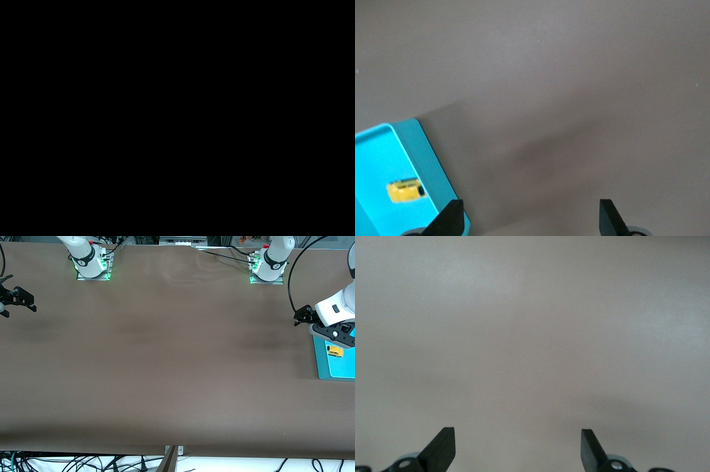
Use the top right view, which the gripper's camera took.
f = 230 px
gripper pushed 0.8 m where it points... still short of the teal tray at column 425, row 150?
No
The teal tray at column 425, row 150: left or right of the hand?
Left
